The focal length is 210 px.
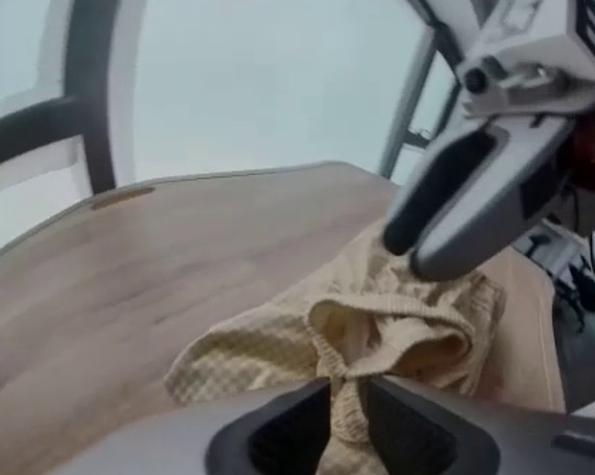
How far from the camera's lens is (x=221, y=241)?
0.898 feet

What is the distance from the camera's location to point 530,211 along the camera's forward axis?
5.7 centimetres

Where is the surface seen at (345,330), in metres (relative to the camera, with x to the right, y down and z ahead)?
(0.028, 0.057, 0.121)

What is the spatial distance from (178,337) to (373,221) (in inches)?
13.61

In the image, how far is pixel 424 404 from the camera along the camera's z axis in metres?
0.053

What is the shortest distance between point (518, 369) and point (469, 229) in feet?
0.766

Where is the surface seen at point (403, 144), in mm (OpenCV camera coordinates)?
(783, -754, 1497)

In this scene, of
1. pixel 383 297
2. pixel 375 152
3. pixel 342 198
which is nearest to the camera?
pixel 383 297

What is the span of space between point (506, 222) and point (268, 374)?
15.0cm

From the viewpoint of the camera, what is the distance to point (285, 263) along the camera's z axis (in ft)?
0.816

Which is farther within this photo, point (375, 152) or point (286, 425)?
point (375, 152)

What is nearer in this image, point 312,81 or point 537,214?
point 537,214

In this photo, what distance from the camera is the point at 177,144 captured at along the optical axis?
70.2 centimetres

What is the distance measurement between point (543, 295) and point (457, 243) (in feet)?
1.538

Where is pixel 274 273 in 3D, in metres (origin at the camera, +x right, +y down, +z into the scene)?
(-0.026, 0.039, 0.233)

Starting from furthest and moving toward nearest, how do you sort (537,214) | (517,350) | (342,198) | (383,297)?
(342,198), (517,350), (383,297), (537,214)

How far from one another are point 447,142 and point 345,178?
0.491m

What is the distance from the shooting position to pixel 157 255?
0.240 meters

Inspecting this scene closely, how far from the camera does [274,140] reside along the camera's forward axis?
0.928 m

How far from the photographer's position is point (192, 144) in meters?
0.736

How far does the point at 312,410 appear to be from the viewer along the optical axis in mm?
72

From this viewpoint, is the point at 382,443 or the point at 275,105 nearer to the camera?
the point at 382,443

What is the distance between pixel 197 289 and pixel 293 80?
3.107ft
